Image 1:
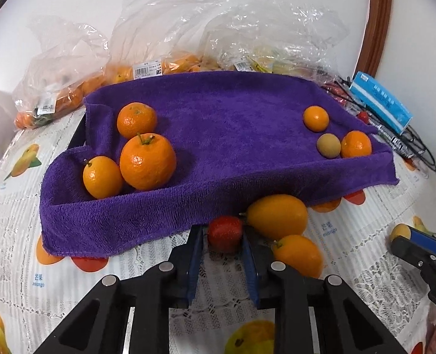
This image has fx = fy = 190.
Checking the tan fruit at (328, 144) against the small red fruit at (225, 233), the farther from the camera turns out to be the tan fruit.
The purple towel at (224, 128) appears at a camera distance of 20.3 cm.
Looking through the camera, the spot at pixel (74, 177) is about 11.7 cm away.
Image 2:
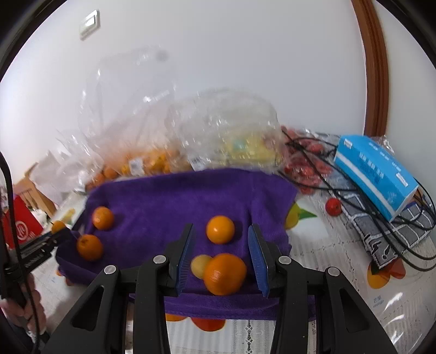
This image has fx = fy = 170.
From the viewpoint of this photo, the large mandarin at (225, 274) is 12.2 cm away.
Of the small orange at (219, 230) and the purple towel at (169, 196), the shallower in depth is the small orange.
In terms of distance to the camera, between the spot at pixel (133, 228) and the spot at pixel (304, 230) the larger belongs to the spot at pixel (133, 228).
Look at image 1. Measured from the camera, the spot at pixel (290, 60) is 26.2 cm away.
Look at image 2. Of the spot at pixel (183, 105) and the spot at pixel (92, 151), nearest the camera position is the spot at pixel (183, 105).
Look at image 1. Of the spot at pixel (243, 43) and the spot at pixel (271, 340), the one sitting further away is the spot at pixel (243, 43).
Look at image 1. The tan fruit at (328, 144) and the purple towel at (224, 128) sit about 11.4 cm from each other.
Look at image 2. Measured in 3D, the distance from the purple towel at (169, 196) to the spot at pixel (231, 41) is 37.5 cm.
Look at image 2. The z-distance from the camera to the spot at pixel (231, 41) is 28.4 cm.
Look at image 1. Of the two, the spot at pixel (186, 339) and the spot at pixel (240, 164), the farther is the spot at pixel (240, 164).
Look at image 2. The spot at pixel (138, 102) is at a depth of 24.0 cm.
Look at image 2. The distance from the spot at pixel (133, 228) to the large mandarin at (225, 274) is 18.7 cm.
